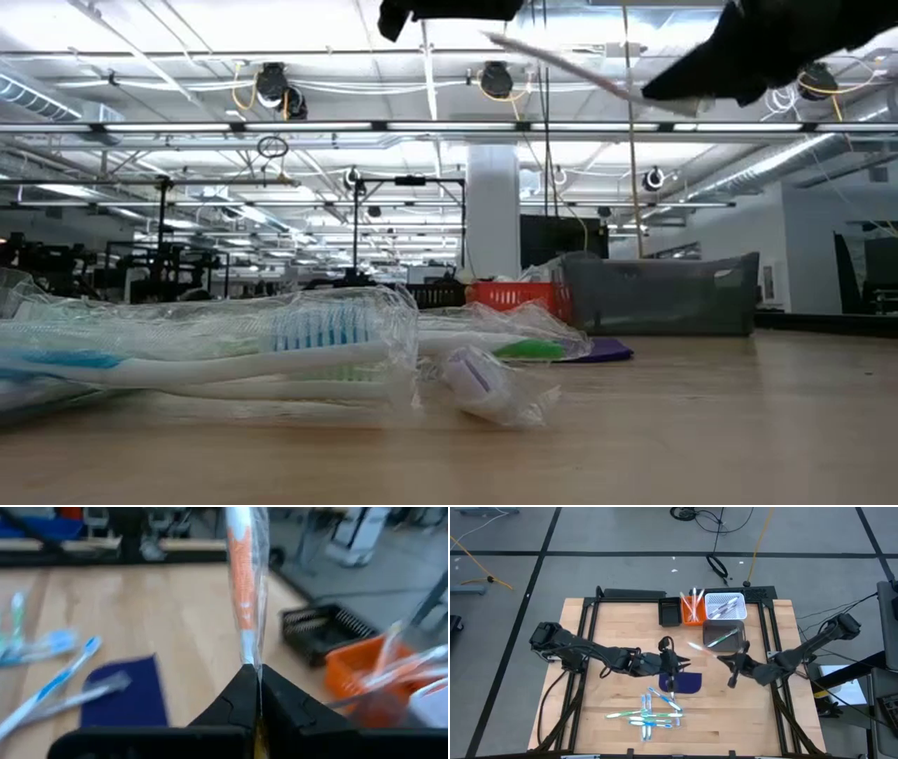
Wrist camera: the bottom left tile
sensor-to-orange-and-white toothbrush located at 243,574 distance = 4.7 in
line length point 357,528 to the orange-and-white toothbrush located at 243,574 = 145.5 in
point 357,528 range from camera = 124.2 in
